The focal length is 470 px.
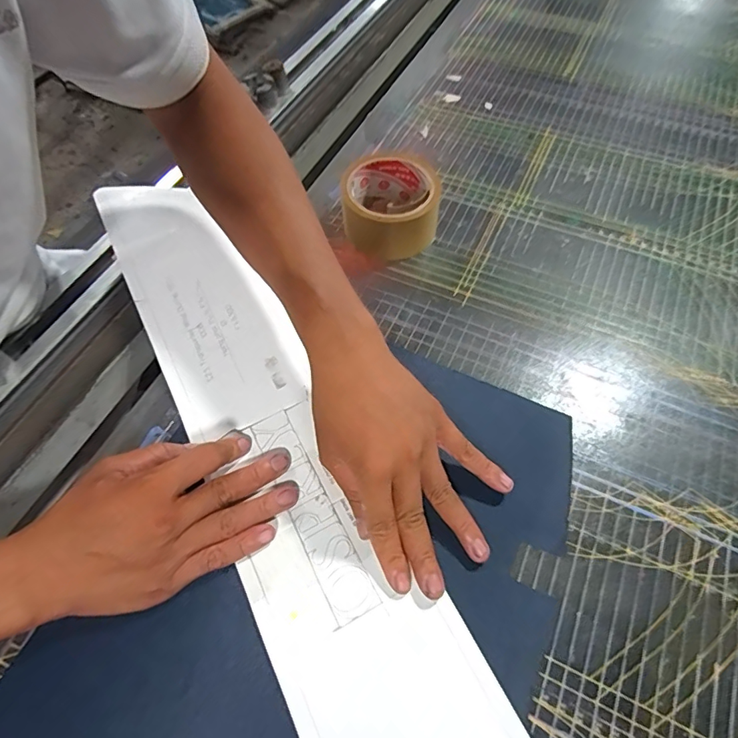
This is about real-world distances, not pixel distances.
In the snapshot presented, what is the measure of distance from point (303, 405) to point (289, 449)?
37mm

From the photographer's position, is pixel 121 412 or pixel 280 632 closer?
pixel 280 632

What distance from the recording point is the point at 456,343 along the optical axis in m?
0.403

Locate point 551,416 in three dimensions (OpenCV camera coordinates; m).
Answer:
(0.142, 0.037, 0.369)

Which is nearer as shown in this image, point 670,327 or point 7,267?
point 7,267

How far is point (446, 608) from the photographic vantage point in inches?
11.82

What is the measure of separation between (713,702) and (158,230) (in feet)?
1.765

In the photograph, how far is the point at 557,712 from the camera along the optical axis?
27.2 centimetres

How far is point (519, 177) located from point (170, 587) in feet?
1.633

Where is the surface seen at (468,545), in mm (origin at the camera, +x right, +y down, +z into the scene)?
(66, 116, 312)

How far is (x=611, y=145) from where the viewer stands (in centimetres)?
53.6

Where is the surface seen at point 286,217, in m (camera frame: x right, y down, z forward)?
(-0.056, -0.103, 0.323)

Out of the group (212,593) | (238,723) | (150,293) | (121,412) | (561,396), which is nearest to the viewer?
(238,723)

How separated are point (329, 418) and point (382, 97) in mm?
477

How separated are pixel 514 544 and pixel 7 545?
31.1cm

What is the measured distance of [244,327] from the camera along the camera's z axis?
1.351ft

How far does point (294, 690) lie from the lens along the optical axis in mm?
281

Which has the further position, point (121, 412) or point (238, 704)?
point (121, 412)

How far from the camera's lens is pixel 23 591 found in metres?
0.266

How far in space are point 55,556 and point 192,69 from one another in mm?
313

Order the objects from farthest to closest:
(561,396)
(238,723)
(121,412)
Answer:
(121,412) → (561,396) → (238,723)

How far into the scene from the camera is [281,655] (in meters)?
0.289

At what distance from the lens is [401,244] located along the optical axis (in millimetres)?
449
